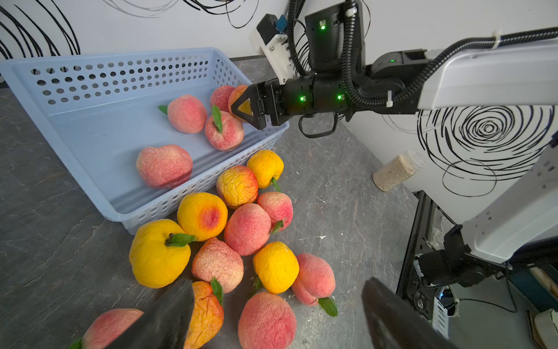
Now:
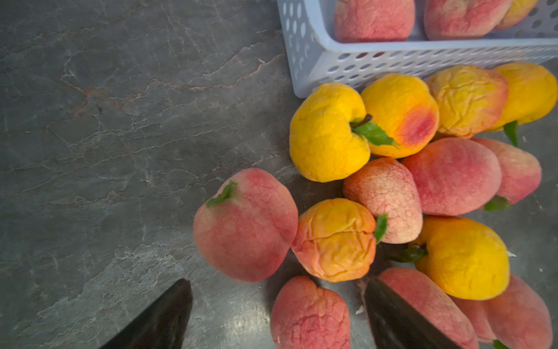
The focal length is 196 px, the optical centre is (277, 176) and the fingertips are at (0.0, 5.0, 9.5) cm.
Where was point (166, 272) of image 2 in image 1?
out of view
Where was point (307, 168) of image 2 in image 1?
[149, 284]
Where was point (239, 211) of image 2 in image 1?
out of view
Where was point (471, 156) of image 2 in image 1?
[244, 216]
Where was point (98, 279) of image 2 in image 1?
out of view
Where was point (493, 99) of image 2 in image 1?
[246, 181]
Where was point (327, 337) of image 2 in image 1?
out of view
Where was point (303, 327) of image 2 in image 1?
out of view
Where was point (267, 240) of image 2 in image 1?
out of view
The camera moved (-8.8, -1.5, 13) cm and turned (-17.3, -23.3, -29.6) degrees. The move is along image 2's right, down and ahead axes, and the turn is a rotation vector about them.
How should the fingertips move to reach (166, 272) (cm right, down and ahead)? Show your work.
Match in image 1: out of view, so can't triangulate
Depth by eye ≈ 16.4 cm
Right of the camera ≈ -9.3 cm
Down from the camera ≈ 7.6 cm
From the fingertips = (right, down, depth) − fingertips = (-9.3, 7.6, 16.4) − (0.0, 5.0, 9.5) = (-9.3, 2.6, 6.9) cm
Between the fingers? no
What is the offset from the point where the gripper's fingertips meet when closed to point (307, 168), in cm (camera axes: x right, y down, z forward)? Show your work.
Match in image 1: (149, 284)
Lens distortion: small
Without the rotation = (149, 284) rotated by (17.3, 23.3, 29.6) degrees = (231, 166)
Parallax in x = 231 − 307 = -76 px
Pixels from centre = 231 − 277 = -46 px
Depth = (focal length × move right − pixels from centre × move ahead) ÷ parallax = (196 × (-8.8) − (-46) × 13) ÷ (-76) = (-1724.8 − (-598)) ÷ (-76) = -1126.8 ÷ (-76) = 14.8 cm
Right of the camera = (x − centre x) × depth ÷ focal length = (307 − 277) × 14.8 ÷ 196 = 2.3 cm
Down from the camera = (y − centre y) × depth ÷ focal length = (168 − 176) × 14.8 ÷ 196 = -0.6 cm
From the fingertips = (right, down, depth) − fingertips = (2.3, -0.6, 14.8) − (0.0, 5.0, 9.5) = (2.3, -5.6, 5.3) cm
Between the fingers? no
